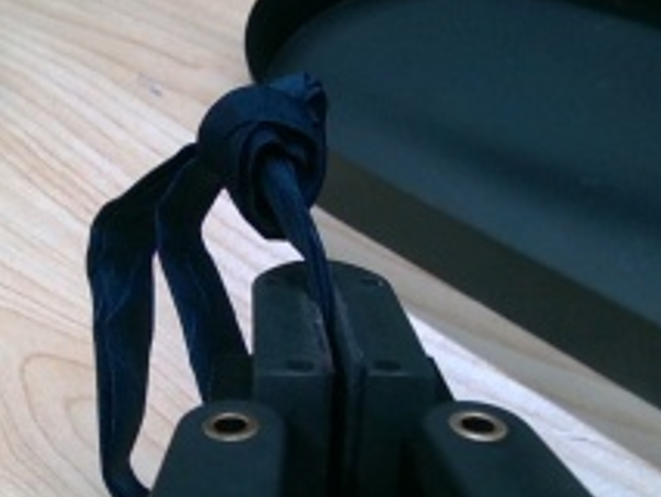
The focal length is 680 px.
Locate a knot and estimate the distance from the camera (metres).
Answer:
[271, 135], 0.100 metres

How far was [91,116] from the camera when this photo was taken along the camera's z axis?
0.257m

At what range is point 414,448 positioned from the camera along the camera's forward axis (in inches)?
2.97

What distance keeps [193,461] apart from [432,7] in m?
0.253

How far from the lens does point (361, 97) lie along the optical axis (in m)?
0.251

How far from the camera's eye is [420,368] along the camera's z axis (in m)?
0.083

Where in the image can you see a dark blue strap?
(138, 281)

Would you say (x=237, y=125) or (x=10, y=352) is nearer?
(x=237, y=125)

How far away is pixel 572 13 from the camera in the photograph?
275 mm

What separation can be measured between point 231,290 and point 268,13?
0.113 meters

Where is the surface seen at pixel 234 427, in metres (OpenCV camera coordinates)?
(-0.011, 0.020, 0.075)

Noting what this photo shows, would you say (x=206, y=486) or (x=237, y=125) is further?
(x=237, y=125)

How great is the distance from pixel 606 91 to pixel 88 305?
0.613ft

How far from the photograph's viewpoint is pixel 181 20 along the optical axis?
0.296m

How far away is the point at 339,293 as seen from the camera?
0.330ft

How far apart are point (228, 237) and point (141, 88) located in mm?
91

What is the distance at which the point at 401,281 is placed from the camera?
0.198 metres

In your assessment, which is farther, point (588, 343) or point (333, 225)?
point (333, 225)

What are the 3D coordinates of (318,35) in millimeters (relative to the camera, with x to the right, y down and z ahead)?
(-6, -85, 277)
